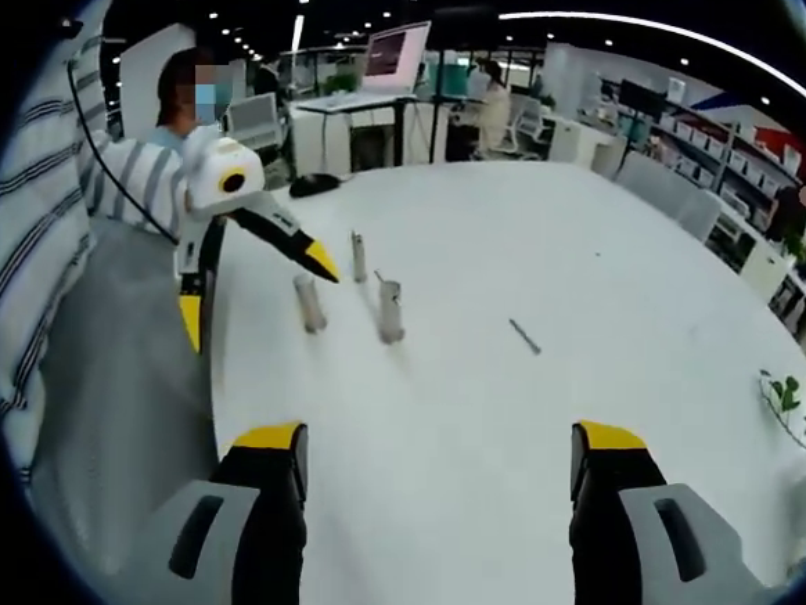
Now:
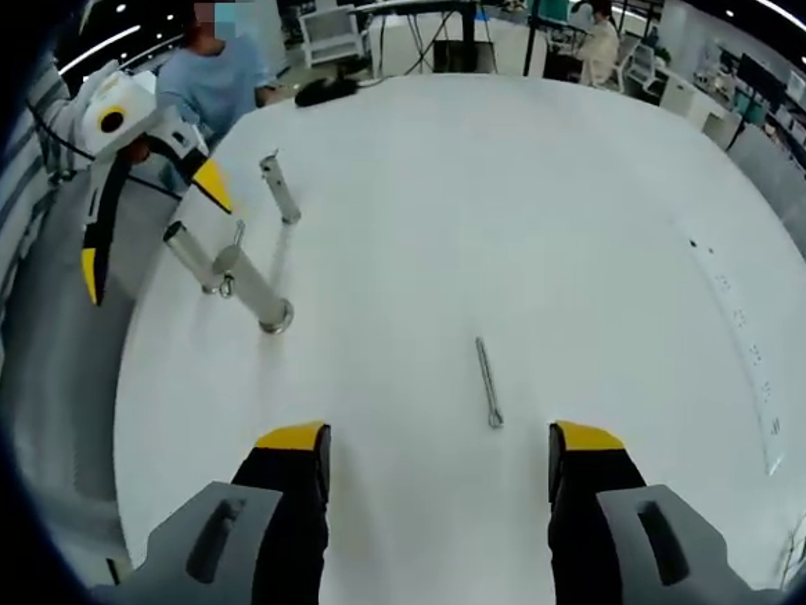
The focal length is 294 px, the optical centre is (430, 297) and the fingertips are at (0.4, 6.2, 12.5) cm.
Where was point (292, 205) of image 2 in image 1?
[363, 268]
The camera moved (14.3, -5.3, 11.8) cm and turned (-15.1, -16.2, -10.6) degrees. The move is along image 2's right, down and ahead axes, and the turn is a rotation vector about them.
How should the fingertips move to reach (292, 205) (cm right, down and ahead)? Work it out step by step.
In image 1: (363, 268)
Lens distortion: too large to triangulate
Depth by eye ≈ 21.6 cm
Right of the camera ≈ -11.4 cm
Down from the camera ≈ -7.6 cm
From the fingertips = (right, down, depth) − fingertips = (-11.4, -7.6, 21.6) − (0.4, 6.2, 12.5) = (-11.8, -13.8, 9.1) cm
Would the fingertips close on that exact spot? no
